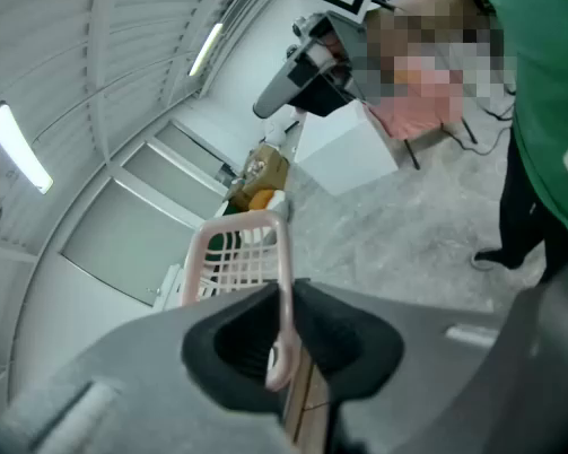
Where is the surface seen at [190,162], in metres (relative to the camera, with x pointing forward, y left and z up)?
(3.398, 2.144, 1.426)

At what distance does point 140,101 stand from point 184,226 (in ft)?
8.28

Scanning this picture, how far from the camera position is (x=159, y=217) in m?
2.76

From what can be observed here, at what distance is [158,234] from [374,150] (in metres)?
3.42

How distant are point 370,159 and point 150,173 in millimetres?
3689

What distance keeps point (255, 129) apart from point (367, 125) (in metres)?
4.44

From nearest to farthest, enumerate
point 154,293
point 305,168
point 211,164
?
point 305,168 < point 154,293 < point 211,164

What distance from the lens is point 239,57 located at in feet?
9.33

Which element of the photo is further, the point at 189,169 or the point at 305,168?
the point at 189,169

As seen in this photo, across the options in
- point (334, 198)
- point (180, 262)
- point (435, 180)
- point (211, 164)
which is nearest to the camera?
point (435, 180)

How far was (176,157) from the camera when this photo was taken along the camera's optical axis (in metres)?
3.04

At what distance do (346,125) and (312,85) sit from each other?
1.26 meters

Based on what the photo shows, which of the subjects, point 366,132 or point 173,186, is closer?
point 366,132

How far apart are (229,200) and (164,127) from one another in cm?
243.4

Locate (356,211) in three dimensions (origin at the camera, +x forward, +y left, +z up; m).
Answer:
(1.465, -0.644, 0.124)

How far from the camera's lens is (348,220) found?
1495 millimetres

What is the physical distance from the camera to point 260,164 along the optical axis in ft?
8.80

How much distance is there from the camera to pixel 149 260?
2.50 meters

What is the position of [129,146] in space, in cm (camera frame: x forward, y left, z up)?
(238.0, 302.3, 145.1)

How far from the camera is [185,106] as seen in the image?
10.858 feet

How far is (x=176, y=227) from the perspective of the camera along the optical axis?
9.682 ft

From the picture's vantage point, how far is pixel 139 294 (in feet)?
7.41
